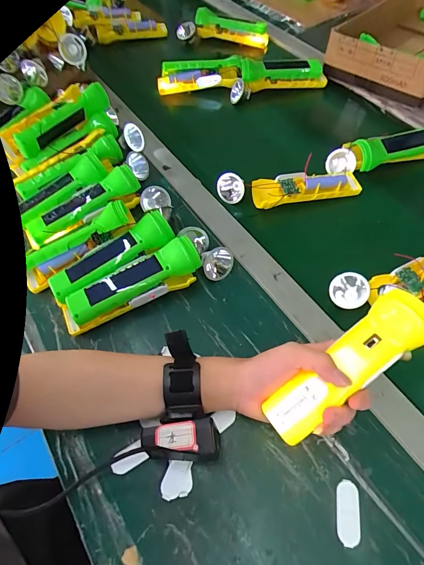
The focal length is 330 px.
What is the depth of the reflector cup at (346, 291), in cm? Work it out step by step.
Edges: (328, 290), (370, 290)
True size ≈ 5.3 cm
Size in the image = 370 - 328 = 42 px
Distance = focal length × true size / size in the image = 330 × 5.3 / 42 = 41.6 cm
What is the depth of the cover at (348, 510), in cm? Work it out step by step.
Edges: (346, 479), (349, 548)
True size ≈ 6.3 cm
Size in the image = √((349 - 346)² + (548 - 479)²) = 69 px
Distance = focal length × true size / size in the image = 330 × 6.3 / 69 = 30.1 cm
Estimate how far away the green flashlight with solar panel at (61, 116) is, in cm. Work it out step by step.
Edges: (19, 153), (107, 95)
True size ≈ 16.2 cm
Size in the image = √((107 - 19)² + (153 - 95)²) = 105 px
Distance = focal length × true size / size in the image = 330 × 16.2 / 105 = 50.9 cm
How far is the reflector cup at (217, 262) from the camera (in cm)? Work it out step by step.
Edges: (218, 247), (218, 281)
True size ≈ 4.5 cm
Size in the image = 281 - 247 = 34 px
Distance = focal length × true size / size in the image = 330 × 4.5 / 34 = 43.7 cm
